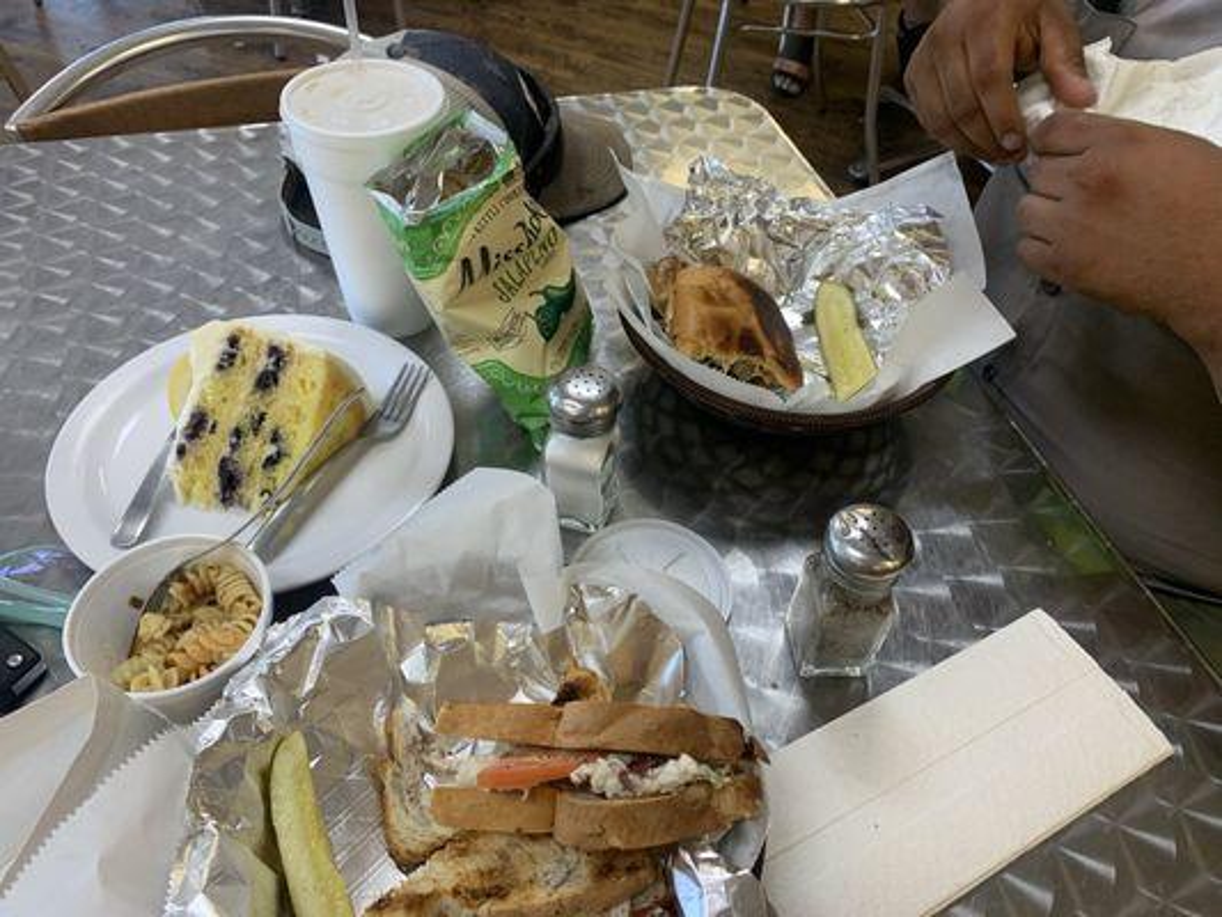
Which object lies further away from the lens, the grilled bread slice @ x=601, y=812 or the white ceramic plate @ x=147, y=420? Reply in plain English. I'd go with the white ceramic plate.
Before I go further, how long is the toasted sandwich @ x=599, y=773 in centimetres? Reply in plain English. Maybe 14cm.
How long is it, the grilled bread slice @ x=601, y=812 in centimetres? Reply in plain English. It comes to about 14cm.
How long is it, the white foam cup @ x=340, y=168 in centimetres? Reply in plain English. 15cm or so.
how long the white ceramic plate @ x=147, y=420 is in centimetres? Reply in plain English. Somewhere around 23cm.
